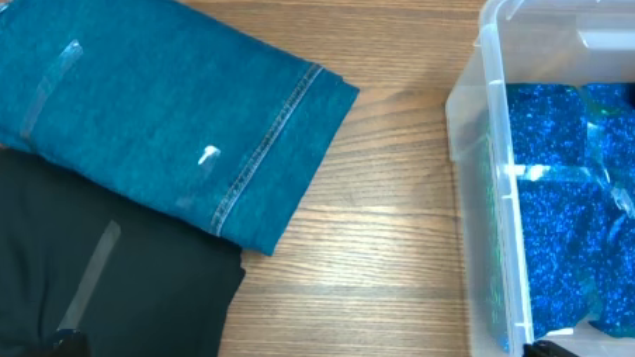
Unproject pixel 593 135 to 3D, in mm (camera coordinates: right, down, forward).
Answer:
(232, -36, 388)

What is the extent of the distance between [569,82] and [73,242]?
1.492ft

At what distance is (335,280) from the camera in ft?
1.343

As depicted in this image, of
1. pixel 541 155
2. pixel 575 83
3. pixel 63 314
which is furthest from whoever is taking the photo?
pixel 575 83

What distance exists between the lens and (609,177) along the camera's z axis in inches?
14.95

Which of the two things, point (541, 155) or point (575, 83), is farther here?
point (575, 83)

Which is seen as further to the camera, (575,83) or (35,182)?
(575,83)

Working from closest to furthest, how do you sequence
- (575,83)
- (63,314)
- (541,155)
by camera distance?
(63,314) < (541,155) < (575,83)

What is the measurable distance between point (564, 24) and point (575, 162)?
0.111 m

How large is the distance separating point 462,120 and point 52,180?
35.9 cm

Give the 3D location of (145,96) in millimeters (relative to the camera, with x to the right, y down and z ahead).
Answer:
(-144, -69, 381)

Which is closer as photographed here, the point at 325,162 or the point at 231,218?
the point at 231,218

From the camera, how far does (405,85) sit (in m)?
0.461

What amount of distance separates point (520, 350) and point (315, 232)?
20.0cm

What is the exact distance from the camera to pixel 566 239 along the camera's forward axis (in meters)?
0.370

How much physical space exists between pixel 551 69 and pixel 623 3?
0.257 ft

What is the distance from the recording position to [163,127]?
379 mm

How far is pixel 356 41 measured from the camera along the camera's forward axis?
0.470 metres

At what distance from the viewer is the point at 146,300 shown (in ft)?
1.174

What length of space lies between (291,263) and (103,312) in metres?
0.160

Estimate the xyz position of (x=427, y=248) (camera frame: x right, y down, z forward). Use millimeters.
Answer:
(101, 65, 422)

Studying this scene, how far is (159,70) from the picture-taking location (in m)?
0.389

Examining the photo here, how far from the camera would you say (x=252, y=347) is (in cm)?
39.1
